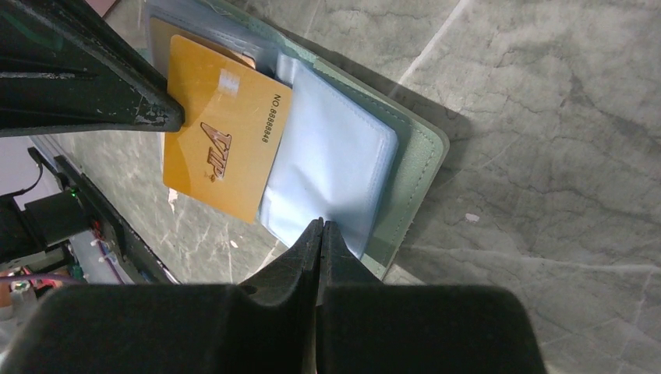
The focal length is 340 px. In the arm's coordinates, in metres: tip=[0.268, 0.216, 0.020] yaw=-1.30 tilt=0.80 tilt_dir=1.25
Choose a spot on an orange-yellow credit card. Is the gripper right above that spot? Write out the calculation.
Orange-yellow credit card: at (219, 153)
Where the gripper would land: (338, 218)
Offset right in the picture ≈ -0.054 m
Offset up in the picture ≈ 0.025 m
Picture right, in the arm's axes = (cos(yaw), sin(yaw)) = (cos(-1.30), sin(-1.30)) = (0.267, -0.964)
Picture up, in the arm's axes = (-sin(yaw), cos(yaw)) = (0.964, 0.267)
Move = offset right · picture right + offset up · picture up = -0.054 · (0.267, -0.964) + 0.025 · (0.964, 0.267) = (0.010, 0.059) m
Target = tip + move = (0.268, 0.216) + (0.010, 0.059) = (0.278, 0.275) m
Length of the move = √(0.010² + 0.059²) = 0.060 m
Lined up (within 0.02 m)? 0.060 ≥ 0.02, so no
